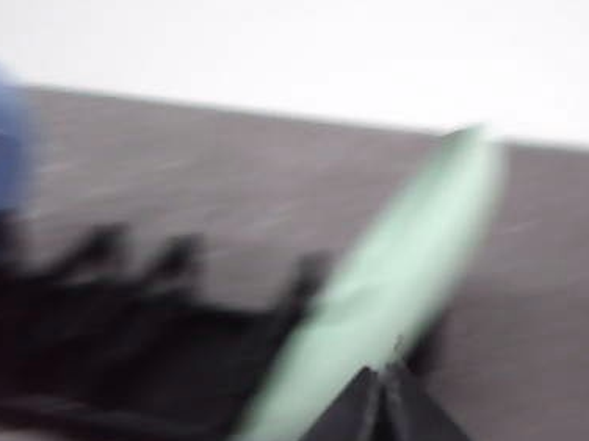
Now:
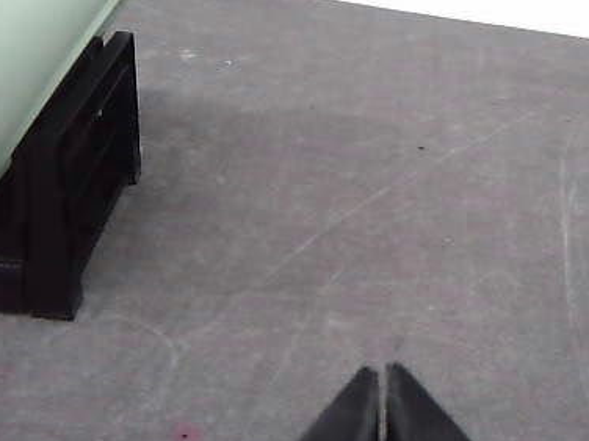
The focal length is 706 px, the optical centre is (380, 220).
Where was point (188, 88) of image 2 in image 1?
[478, 264]
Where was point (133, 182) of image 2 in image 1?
[440, 368]
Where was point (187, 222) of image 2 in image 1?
[485, 414]
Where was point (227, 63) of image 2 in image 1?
[510, 234]
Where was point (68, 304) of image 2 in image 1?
out of view
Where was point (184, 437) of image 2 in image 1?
out of view
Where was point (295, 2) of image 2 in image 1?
[568, 156]
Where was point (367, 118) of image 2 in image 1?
out of view
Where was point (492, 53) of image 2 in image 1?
out of view
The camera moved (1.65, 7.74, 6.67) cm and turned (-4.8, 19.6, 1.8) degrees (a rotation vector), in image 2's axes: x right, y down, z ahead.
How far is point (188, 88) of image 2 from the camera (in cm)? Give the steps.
In image 1: (478, 264)
Lens distortion: small
Corrected for the turn = (478, 264) rotated by (4.8, -19.6, -1.8) degrees = (234, 205)
Shift in y = 205 - 88 = 117 px
Pixels from centre = 205 - 220 = -15 px
Depth = (focal length × move down - pixels from centre × move ahead) / shift = (706 × 7.74 - (-15) × 6.67) / 117 = (5464.44 - (-100.05)) / 117 = 5564.49 / 117 = 47.6 cm
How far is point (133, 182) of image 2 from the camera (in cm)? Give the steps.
In image 1: (440, 368)
Lens distortion: small
Corrected for the turn = (440, 368) rotated by (4.8, -19.6, -1.8) degrees = (199, 312)
Shift in y = 312 - 182 = 130 px
Pixels from centre = 312 - 220 = 92 px
Depth = (focal length × move down - pixels from centre × move ahead) / shift = (706 × 7.74 - 92 × 6.67) / 130 = (5464.44 - 613.64) / 130 = 4850.8 / 130 = 37.3 cm
